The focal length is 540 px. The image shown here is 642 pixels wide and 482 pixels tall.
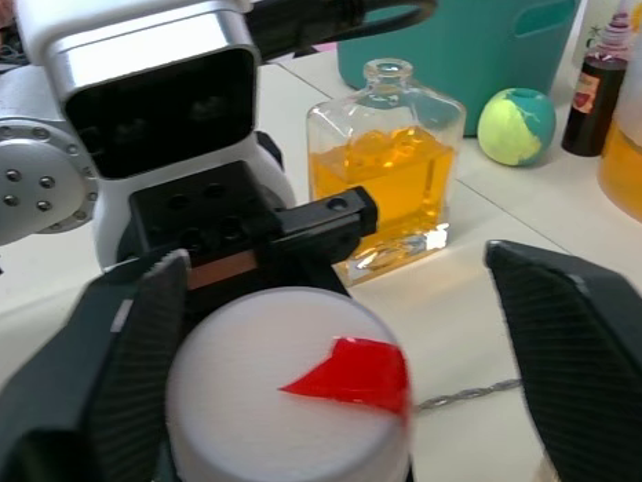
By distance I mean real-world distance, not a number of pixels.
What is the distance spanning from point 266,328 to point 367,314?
0.060ft

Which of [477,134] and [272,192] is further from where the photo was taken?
[477,134]

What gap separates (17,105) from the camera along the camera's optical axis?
0.194 metres

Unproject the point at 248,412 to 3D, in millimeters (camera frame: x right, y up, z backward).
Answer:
(-12, -27, -86)

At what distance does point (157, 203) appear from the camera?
0.138 m

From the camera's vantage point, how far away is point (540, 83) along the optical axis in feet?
1.797

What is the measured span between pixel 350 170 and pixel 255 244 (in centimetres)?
21.2

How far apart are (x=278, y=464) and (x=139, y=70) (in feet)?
0.240

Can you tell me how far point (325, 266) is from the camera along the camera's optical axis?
15.2cm

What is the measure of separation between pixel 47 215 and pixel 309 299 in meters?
0.156

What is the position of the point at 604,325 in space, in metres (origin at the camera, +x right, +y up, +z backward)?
(0.036, -0.011, -0.070)

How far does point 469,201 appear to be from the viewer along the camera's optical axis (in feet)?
1.518

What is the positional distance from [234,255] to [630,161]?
395mm

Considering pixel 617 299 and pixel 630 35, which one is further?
pixel 630 35

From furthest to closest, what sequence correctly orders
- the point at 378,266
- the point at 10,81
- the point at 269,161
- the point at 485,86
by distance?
the point at 485,86 > the point at 378,266 > the point at 10,81 > the point at 269,161

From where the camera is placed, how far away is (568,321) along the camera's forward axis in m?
0.078

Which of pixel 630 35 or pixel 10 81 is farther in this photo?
pixel 630 35

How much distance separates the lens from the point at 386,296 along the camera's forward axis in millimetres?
379

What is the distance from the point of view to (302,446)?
0.268 ft

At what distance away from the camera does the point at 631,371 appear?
0.214ft

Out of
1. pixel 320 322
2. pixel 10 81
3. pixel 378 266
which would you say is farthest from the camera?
pixel 378 266

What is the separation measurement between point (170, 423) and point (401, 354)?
0.039m

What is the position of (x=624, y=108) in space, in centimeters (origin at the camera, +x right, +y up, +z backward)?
(23.2, 10.2, -42.1)
